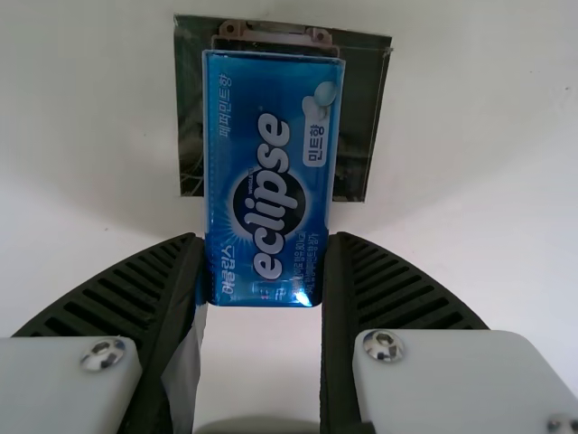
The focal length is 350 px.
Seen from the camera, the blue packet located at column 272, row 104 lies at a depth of 10 cm.
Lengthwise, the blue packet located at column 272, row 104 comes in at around 7 cm.
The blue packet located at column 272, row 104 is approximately 4 cm in width.
